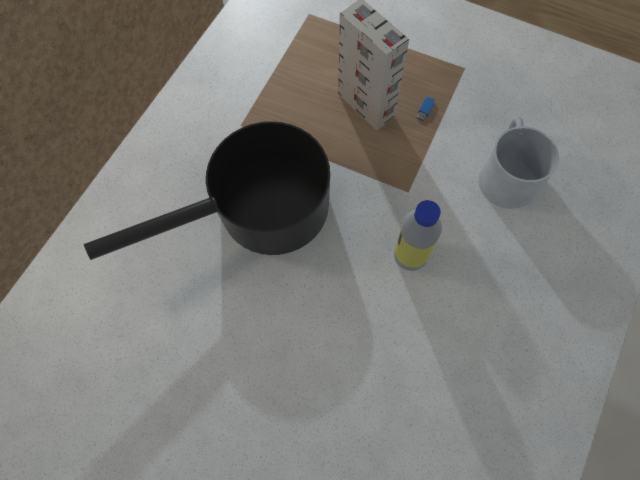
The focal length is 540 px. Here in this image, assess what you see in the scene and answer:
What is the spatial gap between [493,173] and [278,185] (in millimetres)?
316

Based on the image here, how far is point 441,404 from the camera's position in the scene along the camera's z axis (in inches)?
27.67

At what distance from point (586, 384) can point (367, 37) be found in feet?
1.781

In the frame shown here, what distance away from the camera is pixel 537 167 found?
805 millimetres

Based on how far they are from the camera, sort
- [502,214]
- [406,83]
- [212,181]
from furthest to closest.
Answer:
[406,83] > [502,214] > [212,181]

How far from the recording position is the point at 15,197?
96.8 cm

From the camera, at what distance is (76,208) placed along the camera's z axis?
0.820 m

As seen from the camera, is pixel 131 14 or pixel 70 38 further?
pixel 131 14

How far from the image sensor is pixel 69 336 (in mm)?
746

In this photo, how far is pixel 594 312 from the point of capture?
744 mm

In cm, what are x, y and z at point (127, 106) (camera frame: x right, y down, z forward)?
(-41.3, -28.6, 114.8)

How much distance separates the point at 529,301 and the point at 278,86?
1.708 ft

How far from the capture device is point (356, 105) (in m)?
0.860

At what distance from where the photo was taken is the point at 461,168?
2.730ft

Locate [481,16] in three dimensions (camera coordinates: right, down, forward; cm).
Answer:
(28.5, -39.4, 94.4)

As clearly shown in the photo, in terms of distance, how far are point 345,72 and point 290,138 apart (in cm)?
14.0

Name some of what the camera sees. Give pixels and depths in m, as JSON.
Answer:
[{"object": "box", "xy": [370, 63], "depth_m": 0.743}, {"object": "pot", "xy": [252, 193], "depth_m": 0.819}]

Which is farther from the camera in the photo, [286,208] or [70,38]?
[70,38]
